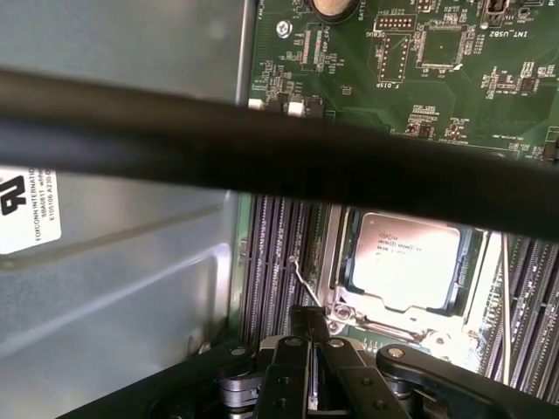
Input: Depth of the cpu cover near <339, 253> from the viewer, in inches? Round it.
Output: ~7 in
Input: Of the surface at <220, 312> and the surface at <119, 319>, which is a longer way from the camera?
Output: the surface at <220, 312>
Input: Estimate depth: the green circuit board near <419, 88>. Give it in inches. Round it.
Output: ~6 in
